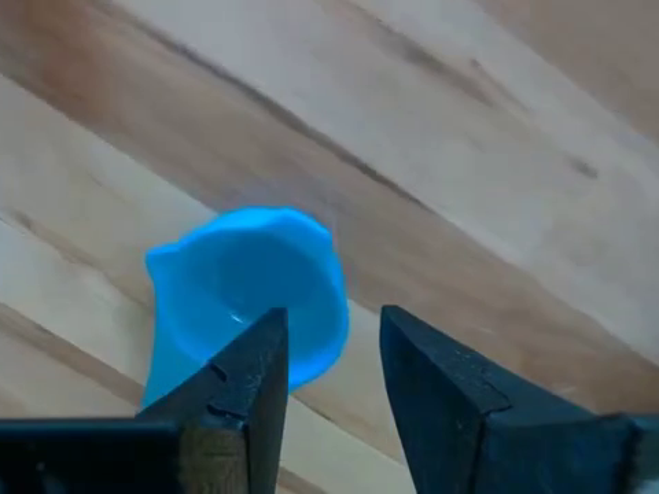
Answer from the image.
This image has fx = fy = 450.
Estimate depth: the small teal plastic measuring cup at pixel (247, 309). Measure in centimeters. 14.3 centimeters
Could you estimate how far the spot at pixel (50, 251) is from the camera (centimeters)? 16.7 centimeters
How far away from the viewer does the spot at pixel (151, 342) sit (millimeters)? 180 millimeters
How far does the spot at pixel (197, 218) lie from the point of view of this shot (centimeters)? 16.0 centimeters
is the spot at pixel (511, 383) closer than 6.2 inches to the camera yes
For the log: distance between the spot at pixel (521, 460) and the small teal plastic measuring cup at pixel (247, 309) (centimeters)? 10.2 centimeters
